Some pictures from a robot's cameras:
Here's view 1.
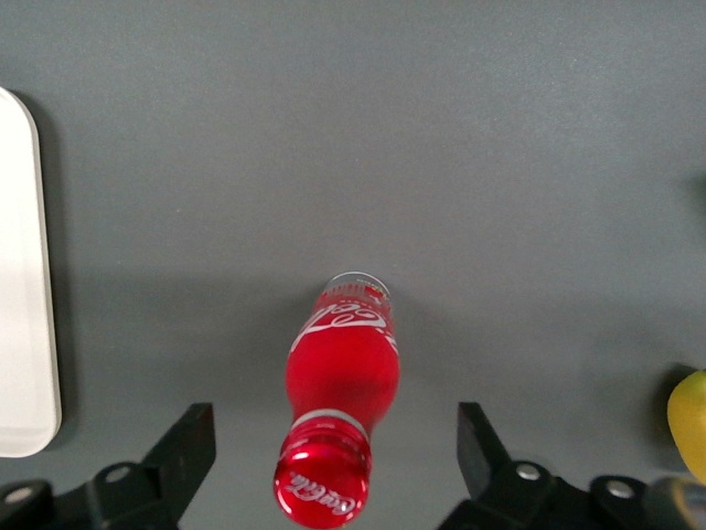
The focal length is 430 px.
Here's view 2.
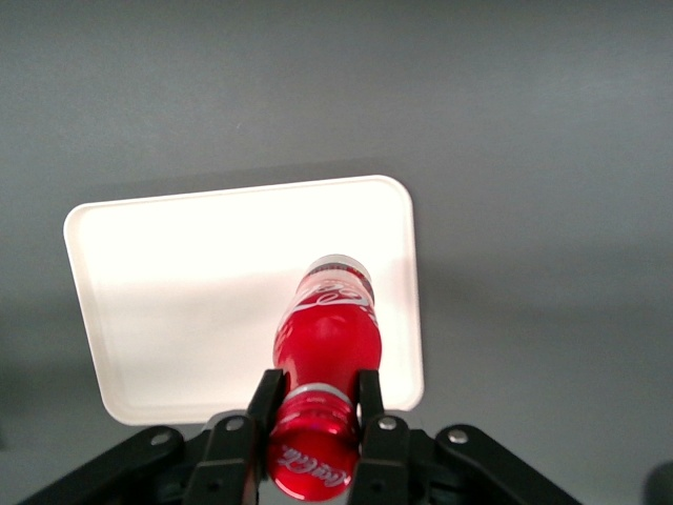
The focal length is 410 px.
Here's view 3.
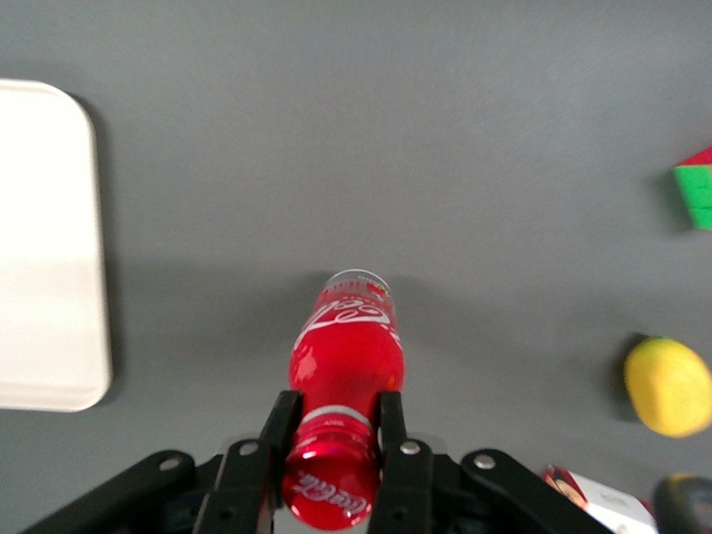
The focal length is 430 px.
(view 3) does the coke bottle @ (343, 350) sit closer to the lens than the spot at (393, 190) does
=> Yes
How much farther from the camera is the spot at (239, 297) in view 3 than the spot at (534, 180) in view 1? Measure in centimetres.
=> 7.2 centimeters
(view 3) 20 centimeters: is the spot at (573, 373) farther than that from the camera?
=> Yes
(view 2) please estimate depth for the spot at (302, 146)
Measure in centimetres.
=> 42.6 centimeters
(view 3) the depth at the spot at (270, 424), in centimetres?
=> 12.7 centimeters
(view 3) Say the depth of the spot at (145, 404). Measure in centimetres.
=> 37.6 centimeters
